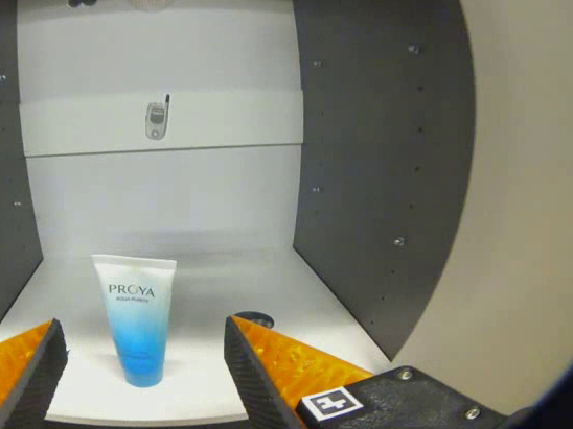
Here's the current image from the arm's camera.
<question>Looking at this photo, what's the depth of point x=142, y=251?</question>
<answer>15.0in</answer>
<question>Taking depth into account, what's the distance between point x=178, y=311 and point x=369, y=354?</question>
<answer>7.1in</answer>
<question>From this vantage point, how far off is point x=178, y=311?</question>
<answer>11.4in</answer>
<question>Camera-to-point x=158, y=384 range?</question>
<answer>7.9in</answer>
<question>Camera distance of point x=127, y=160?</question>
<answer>13.0in</answer>
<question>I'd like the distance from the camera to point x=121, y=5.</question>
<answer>10.3in</answer>
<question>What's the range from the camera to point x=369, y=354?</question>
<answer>10.1in</answer>
